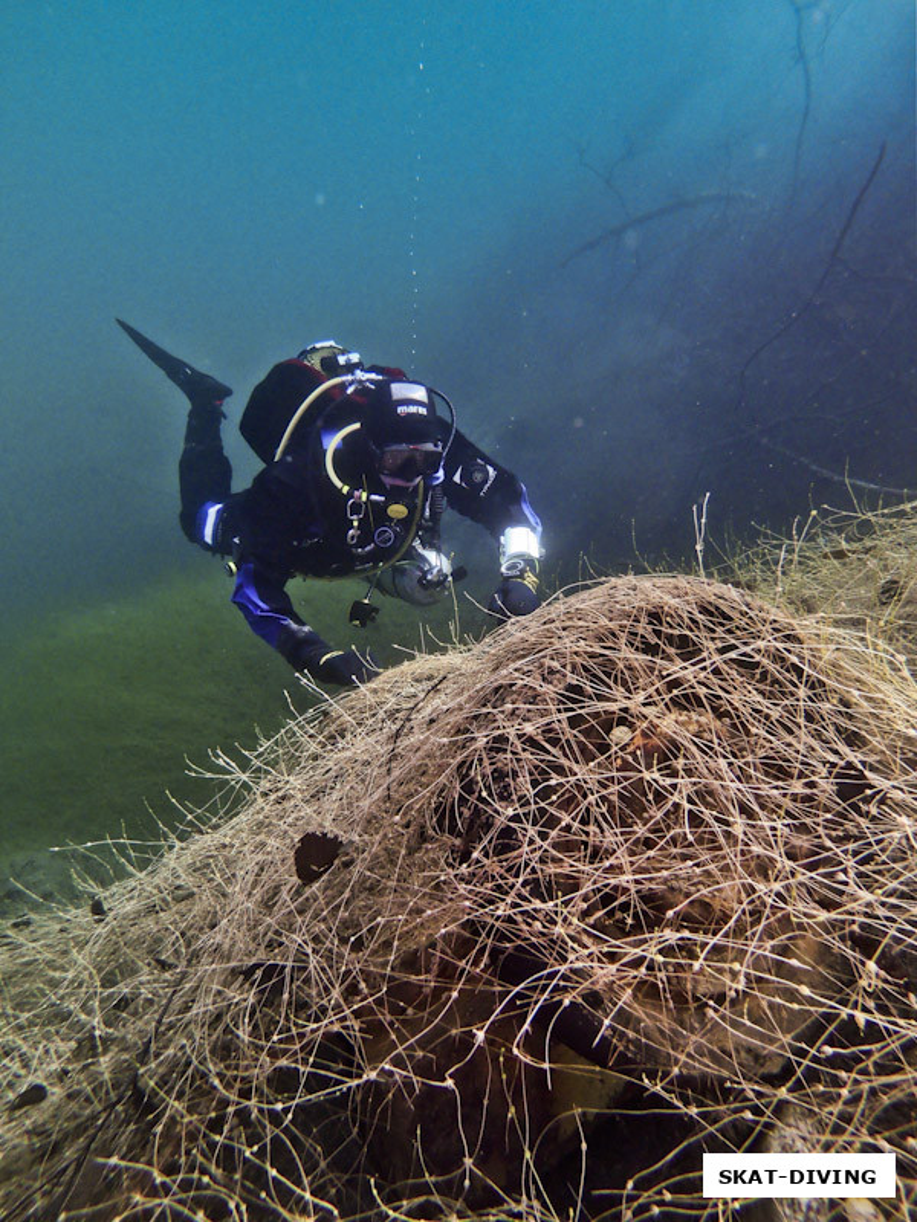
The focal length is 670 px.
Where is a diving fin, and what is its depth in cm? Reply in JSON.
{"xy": [179, 370], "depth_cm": 266.7}
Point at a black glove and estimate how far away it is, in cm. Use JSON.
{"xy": [323, 657], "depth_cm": 148.8}
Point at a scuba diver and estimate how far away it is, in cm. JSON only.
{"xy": [343, 497], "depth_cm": 169.6}
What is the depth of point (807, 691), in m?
0.79
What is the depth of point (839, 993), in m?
0.68
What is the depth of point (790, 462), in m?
2.98
